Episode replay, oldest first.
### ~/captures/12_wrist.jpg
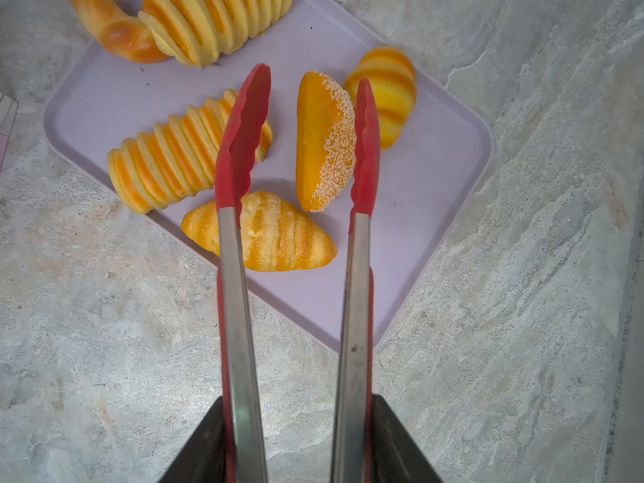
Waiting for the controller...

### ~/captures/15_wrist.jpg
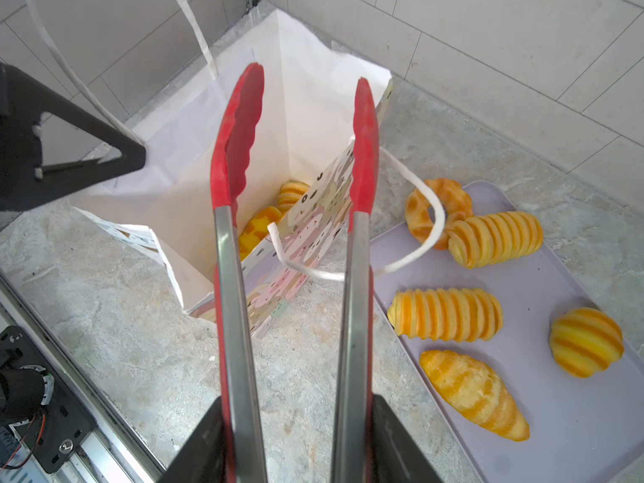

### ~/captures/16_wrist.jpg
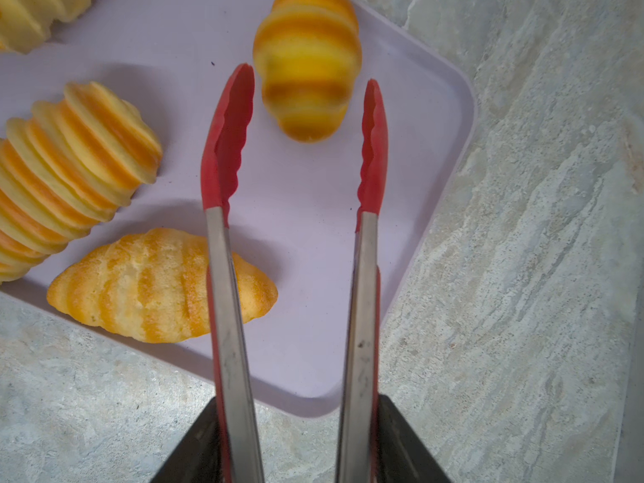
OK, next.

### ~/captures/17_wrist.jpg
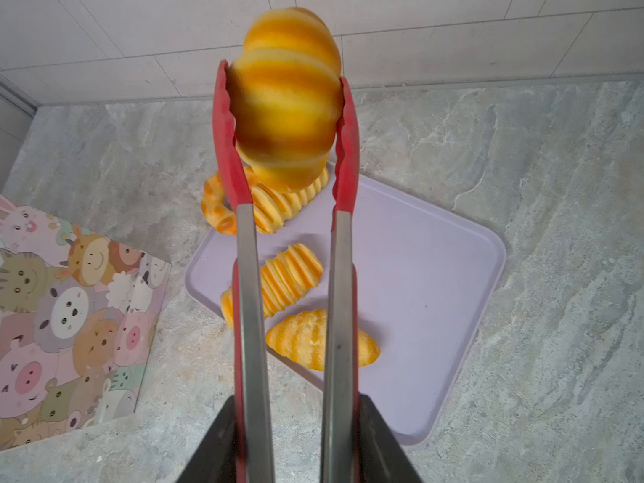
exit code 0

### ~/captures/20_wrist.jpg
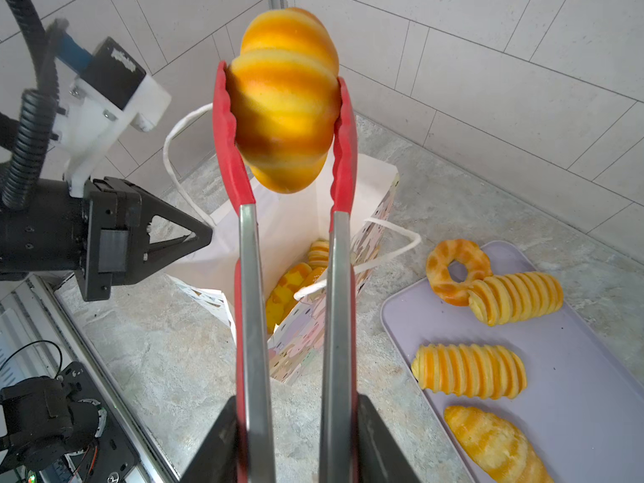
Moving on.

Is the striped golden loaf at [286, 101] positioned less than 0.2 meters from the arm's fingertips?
yes
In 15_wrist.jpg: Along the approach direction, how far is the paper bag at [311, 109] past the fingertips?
0.246 meters
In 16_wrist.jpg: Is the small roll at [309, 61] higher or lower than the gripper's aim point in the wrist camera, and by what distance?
up 0.105 meters
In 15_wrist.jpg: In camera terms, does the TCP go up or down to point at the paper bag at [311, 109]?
up
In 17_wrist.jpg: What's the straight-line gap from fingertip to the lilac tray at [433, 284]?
0.321 meters
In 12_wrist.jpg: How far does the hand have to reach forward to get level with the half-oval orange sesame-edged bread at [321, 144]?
0.179 meters
